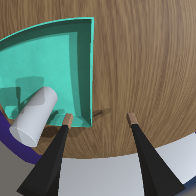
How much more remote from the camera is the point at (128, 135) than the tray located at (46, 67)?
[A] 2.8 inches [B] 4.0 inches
[B] 4.0 inches

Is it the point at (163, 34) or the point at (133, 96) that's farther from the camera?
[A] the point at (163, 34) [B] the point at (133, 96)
[B] the point at (133, 96)

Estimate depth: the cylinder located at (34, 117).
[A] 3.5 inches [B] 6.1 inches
[A] 3.5 inches

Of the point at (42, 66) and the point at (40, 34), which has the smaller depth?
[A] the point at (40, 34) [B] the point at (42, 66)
[A] the point at (40, 34)

